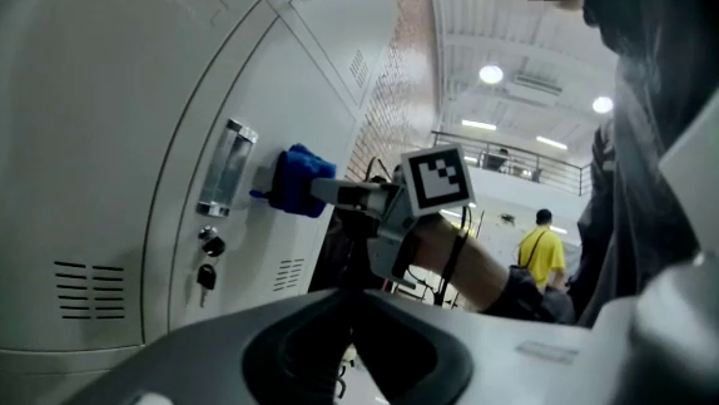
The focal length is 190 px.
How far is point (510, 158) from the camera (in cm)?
321.7
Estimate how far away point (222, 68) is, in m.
0.142
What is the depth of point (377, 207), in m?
0.202
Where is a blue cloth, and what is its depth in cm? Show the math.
Position in the image: (300, 164)
Edge pixels: (281, 210), (315, 156)
Size in the image = √((315 − 281)² + (210 − 156)²) = 64 px
Actual size ≈ 7.9 cm
Distance from the camera = focal length × actual size ÷ size in the image = 190 × 7.9 ÷ 64 = 23.5 cm
